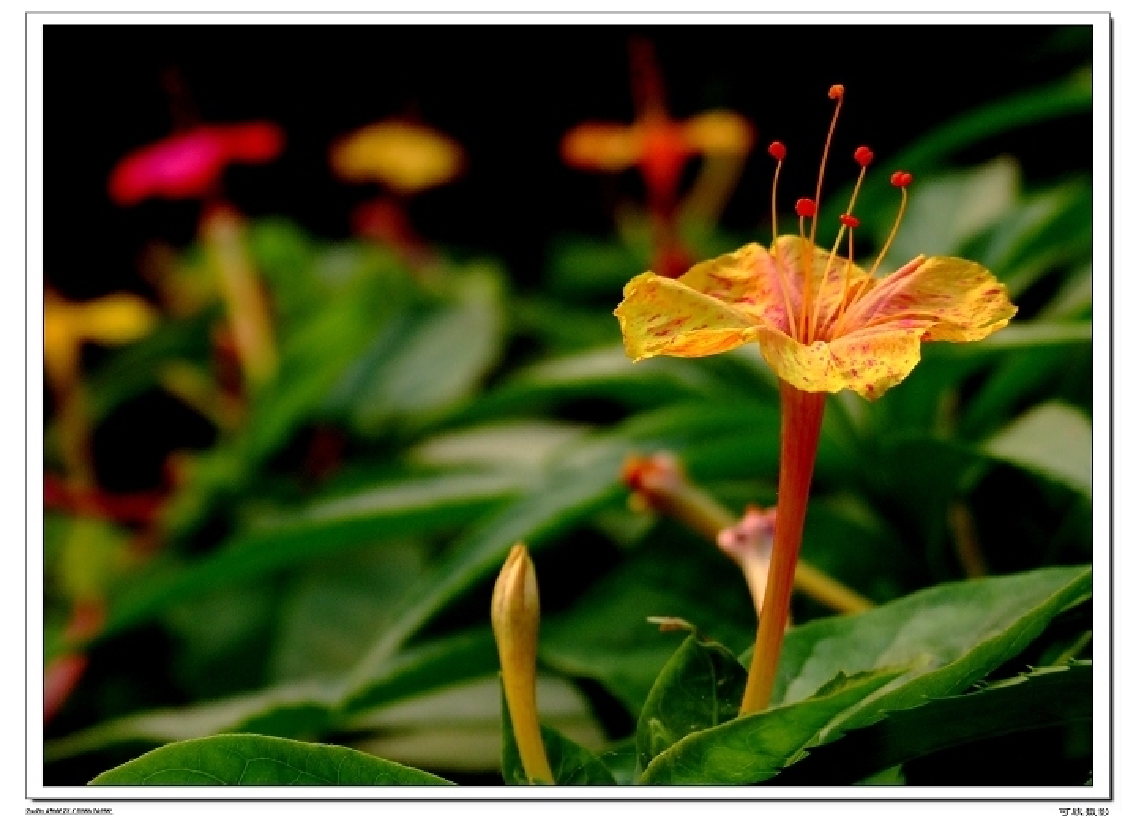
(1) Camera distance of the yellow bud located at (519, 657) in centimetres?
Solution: 20.2
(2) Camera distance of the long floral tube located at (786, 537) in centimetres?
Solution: 19.6
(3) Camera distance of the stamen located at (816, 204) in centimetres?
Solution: 20.7
